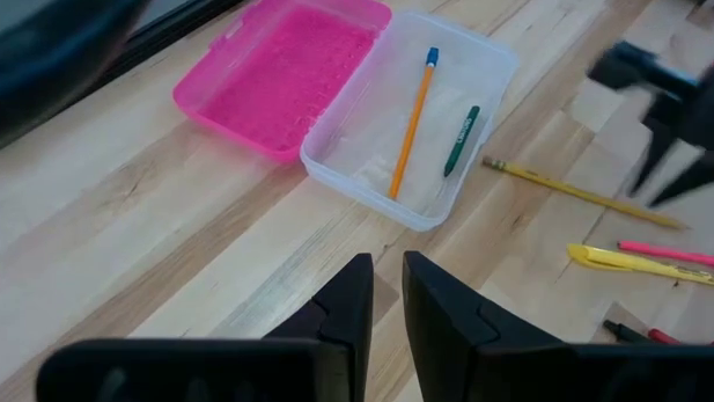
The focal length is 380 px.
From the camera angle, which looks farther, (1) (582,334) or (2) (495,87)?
(2) (495,87)

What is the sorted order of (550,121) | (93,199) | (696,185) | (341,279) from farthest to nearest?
(550,121)
(93,199)
(696,185)
(341,279)

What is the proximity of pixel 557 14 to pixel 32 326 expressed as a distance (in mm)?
613

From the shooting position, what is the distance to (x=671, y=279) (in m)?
0.31

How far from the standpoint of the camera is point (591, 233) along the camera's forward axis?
0.33m

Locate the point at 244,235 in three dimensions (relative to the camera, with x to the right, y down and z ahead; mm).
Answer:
(-94, 29, 313)

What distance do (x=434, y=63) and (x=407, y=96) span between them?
5.1cm

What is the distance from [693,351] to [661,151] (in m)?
0.32

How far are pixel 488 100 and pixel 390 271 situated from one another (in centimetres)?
21.2

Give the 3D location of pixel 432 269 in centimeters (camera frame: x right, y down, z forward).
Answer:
(1.8, 1.7, 9.2)

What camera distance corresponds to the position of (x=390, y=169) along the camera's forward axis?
0.35 meters

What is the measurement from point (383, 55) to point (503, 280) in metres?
0.26

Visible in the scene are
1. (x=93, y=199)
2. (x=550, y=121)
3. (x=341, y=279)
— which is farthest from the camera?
(x=550, y=121)

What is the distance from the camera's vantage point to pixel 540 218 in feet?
1.09

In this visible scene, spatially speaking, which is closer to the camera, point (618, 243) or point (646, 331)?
point (646, 331)

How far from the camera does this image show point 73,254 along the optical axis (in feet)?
0.98

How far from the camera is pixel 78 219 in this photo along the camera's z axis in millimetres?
311

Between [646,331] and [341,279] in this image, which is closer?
[341,279]

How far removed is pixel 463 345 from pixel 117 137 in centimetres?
38.5

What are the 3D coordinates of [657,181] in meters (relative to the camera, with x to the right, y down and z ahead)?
(0.286, -0.019, 0.354)

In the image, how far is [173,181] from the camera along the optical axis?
0.33 m

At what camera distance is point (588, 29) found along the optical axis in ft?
1.48

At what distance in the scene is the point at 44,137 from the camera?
0.34m
